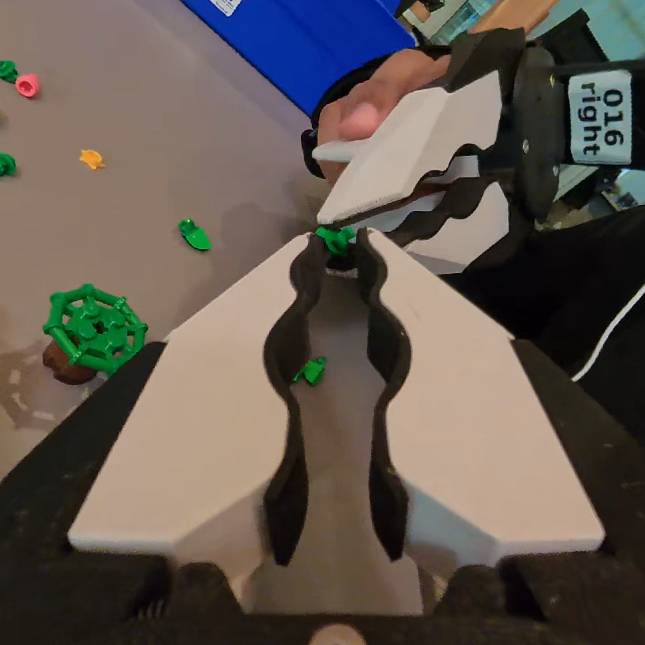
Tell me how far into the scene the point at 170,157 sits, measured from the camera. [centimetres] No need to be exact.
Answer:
It's roughly 27 cm from the lens.
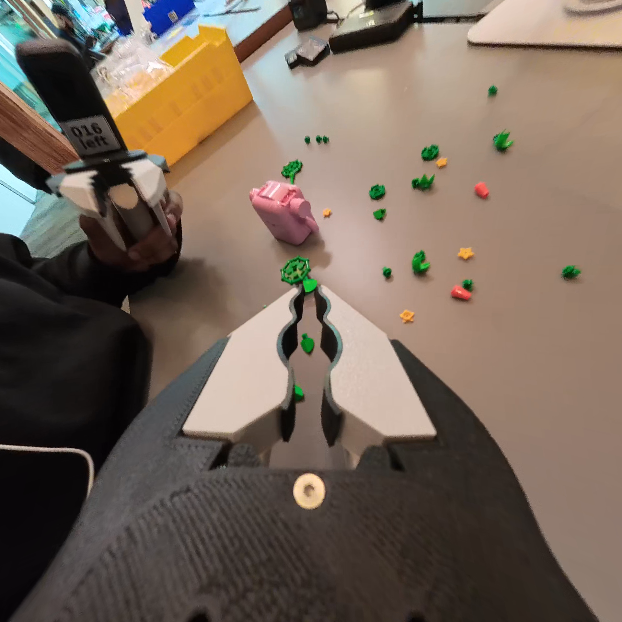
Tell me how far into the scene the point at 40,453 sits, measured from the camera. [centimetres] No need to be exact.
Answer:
It's roughly 17 cm from the lens.
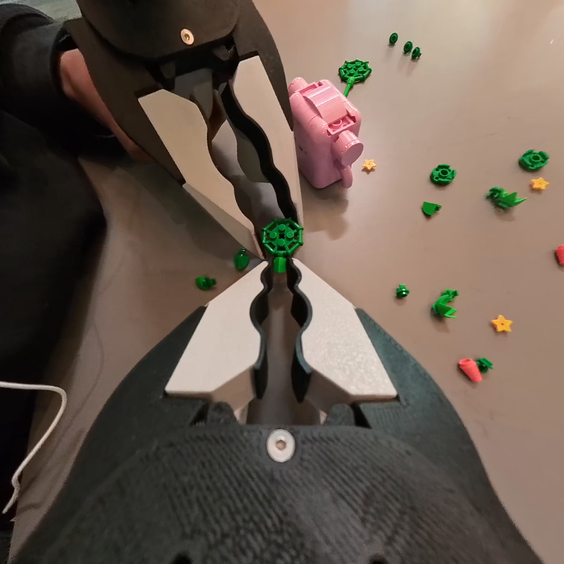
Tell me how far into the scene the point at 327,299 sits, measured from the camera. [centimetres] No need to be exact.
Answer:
It's roughly 10 cm from the lens.
